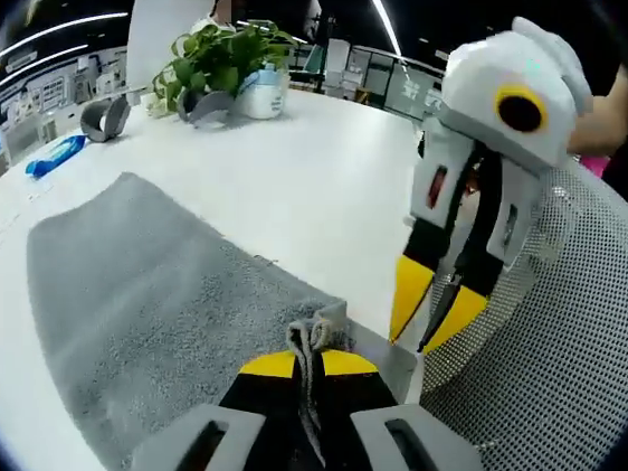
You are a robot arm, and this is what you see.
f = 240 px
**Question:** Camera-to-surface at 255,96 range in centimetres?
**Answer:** 51.0 cm

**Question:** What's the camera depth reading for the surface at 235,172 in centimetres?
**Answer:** 30.3 cm

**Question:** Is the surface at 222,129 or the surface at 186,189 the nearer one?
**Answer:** the surface at 186,189

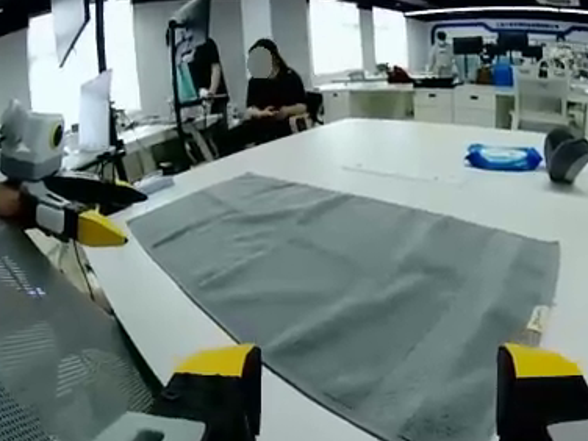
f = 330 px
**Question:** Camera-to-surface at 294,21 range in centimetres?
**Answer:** 421.7 cm

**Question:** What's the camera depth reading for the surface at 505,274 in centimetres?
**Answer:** 31.4 cm

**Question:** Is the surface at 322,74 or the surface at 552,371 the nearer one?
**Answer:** the surface at 552,371

